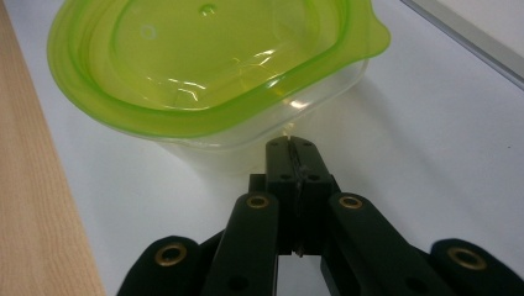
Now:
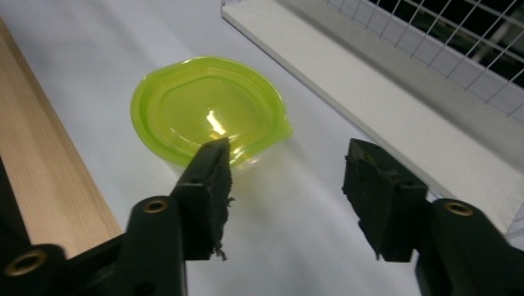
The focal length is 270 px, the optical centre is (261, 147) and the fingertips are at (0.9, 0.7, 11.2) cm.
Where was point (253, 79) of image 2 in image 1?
out of view
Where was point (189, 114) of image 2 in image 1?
[171, 39]
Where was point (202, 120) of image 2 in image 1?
[198, 41]
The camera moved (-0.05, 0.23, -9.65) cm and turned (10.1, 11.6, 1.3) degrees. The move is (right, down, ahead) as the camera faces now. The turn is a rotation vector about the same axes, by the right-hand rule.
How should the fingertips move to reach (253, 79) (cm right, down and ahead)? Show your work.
Same point in image 1: out of view, so can't triangulate
Estimated depth ≈ 20.4 cm
Right of the camera = (x - centre x) · depth / focal length = (253 - 261) · 20.4 / 270 = -0.6 cm
Down from the camera = (y - centre y) · depth / focal length = (79 - 147) · 20.4 / 270 = -5.1 cm
Offset = (right, down, depth) - fingertips = (-0.6, -5.1, 20.4) - (0.9, 0.7, 11.2) = (-1.5, -5.8, 9.2) cm
If I closed now, would that point be between the fingertips? no
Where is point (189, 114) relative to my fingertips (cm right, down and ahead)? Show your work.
Same point in image 1: (171, 39)
Lens distortion: small
Without the rotation = (171, 39) rotated by (-10.1, -11.6, -1.3) degrees = (110, 87)
Parallax in x = 110 - 189 = -79 px
Pixels from centre = 110 - 261 = -151 px
Depth = (focal length · move right - pixels from centre · move ahead) / parallax = (270 · (-0.05) - (-151) · (-9.65)) / (-79) = (-13.5 - 1457.15) / (-79) = -1470.65 / (-79) = 18.6 cm
Right of the camera = (x - centre x) · depth / focal length = (189 - 261) · 18.6 / 270 = -5.0 cm
Down from the camera = (y - centre y) · depth / focal length = (114 - 147) · 18.6 / 270 = -2.3 cm
Offset = (right, down, depth) - fingertips = (-5.0, -2.3, 18.6) - (0.9, 0.7, 11.2) = (-5.9, -3.0, 7.4) cm
If I closed now, would that point be between the fingertips? no
